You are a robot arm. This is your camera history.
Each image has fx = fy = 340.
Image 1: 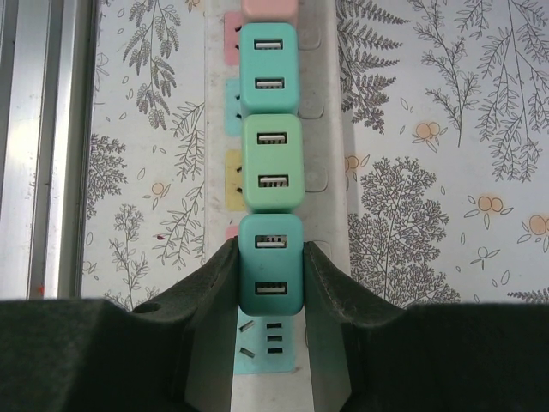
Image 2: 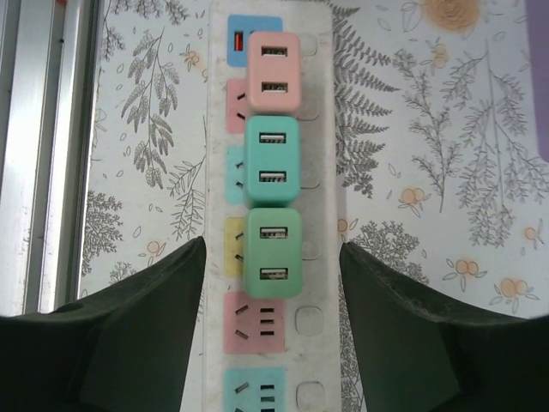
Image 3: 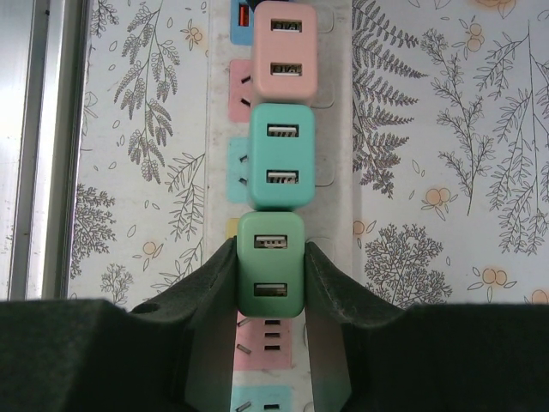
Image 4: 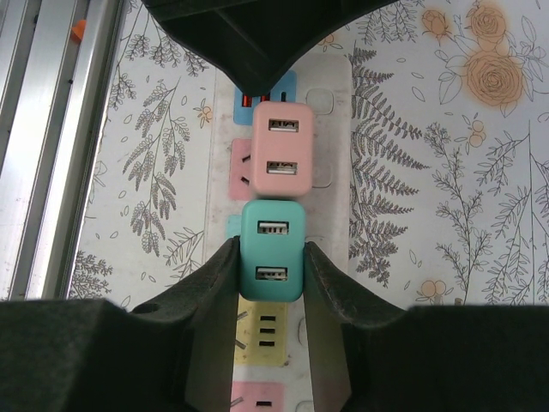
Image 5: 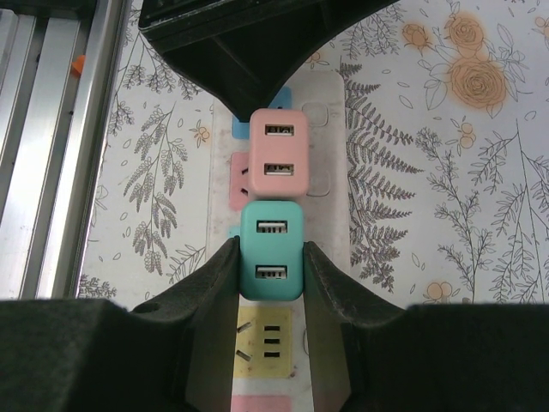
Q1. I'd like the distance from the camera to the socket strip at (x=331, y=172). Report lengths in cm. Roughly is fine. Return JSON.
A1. {"estimate_cm": 19}

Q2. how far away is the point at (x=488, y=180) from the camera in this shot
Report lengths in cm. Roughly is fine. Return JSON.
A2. {"estimate_cm": 23}

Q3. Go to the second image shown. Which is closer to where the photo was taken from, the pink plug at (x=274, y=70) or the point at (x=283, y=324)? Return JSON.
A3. {"estimate": "pink plug at (x=274, y=70)"}

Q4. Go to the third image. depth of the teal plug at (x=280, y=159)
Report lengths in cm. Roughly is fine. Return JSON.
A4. {"estimate_cm": 13}

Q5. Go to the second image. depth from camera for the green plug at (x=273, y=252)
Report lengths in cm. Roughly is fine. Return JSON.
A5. {"estimate_cm": 15}

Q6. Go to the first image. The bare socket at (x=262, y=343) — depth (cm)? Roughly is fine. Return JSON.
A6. {"estimate_cm": 17}

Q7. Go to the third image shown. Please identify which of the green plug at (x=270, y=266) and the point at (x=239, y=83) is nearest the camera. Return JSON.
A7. {"estimate": "green plug at (x=270, y=266)"}

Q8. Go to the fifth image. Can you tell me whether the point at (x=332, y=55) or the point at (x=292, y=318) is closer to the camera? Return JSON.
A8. {"estimate": "point at (x=292, y=318)"}

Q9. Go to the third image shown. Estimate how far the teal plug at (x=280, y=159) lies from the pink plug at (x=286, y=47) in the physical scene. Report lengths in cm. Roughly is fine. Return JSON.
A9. {"estimate_cm": 4}

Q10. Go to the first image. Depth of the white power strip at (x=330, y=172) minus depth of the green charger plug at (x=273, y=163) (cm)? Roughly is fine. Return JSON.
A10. {"estimate_cm": 5}

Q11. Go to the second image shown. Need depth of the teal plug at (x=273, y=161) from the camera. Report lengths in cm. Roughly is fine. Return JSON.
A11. {"estimate_cm": 15}

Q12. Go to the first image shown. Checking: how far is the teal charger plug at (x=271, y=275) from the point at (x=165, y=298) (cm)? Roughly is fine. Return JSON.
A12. {"estimate_cm": 6}

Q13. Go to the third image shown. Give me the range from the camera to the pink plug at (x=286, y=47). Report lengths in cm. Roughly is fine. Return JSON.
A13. {"estimate_cm": 13}

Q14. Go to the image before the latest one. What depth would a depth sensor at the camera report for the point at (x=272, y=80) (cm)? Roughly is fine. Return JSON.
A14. {"estimate_cm": 16}

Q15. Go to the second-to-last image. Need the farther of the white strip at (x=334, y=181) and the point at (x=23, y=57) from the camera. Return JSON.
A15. {"estimate": "point at (x=23, y=57)"}

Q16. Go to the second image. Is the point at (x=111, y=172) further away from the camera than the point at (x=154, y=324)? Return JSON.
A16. {"estimate": true}

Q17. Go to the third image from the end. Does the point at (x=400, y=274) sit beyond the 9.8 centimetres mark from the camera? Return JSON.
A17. {"estimate": true}

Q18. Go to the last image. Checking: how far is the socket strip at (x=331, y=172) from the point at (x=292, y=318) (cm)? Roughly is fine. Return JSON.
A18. {"estimate_cm": 8}

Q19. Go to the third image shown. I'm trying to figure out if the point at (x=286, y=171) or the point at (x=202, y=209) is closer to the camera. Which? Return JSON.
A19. {"estimate": "point at (x=286, y=171)"}

